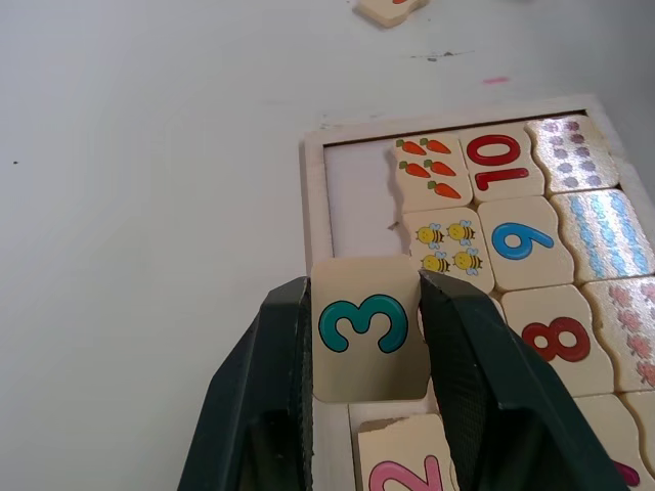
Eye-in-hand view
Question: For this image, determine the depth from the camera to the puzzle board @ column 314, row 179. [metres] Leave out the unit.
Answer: 0.171

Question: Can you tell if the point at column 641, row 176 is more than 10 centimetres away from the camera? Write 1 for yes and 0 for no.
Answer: 1

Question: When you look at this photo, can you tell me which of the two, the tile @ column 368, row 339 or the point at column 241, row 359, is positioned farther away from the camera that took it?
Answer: tile @ column 368, row 339

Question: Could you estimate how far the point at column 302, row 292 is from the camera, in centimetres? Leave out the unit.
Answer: 8.8

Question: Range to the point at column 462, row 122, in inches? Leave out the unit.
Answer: 6.9

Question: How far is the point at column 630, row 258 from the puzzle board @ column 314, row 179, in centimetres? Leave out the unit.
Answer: 12.1

